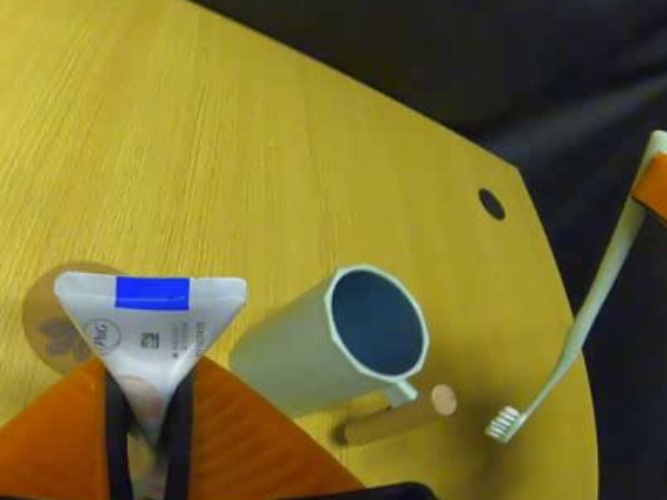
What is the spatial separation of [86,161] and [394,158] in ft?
1.221

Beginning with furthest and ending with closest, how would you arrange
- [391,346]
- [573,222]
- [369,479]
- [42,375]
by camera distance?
1. [573,222]
2. [369,479]
3. [391,346]
4. [42,375]

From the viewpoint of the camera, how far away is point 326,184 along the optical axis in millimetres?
500

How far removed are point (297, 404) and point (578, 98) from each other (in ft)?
2.290

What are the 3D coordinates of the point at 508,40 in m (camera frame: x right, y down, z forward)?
(0.259, -0.297, 0.649)

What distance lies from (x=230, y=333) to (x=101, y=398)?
0.223 metres

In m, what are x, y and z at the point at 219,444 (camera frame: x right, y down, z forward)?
(-0.021, 0.048, 0.106)

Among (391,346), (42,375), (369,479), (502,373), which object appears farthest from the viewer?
(502,373)

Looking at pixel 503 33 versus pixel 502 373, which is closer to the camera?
pixel 502 373

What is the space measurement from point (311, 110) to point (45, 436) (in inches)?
20.69

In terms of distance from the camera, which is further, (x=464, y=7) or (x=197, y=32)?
(x=464, y=7)

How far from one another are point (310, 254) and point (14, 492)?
358mm

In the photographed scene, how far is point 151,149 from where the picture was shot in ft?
1.263

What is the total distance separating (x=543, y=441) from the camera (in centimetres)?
48.1

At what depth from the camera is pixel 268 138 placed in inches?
19.22

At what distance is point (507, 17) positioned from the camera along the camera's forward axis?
0.617 m

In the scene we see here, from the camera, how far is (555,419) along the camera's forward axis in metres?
0.513

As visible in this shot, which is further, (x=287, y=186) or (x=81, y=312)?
(x=287, y=186)

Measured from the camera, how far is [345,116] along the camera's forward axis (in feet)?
1.980

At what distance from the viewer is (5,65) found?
328mm

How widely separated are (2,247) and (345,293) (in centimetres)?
19.8

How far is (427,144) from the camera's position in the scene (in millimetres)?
699

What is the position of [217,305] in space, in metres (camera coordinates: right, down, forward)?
(-0.029, 0.016, 0.133)
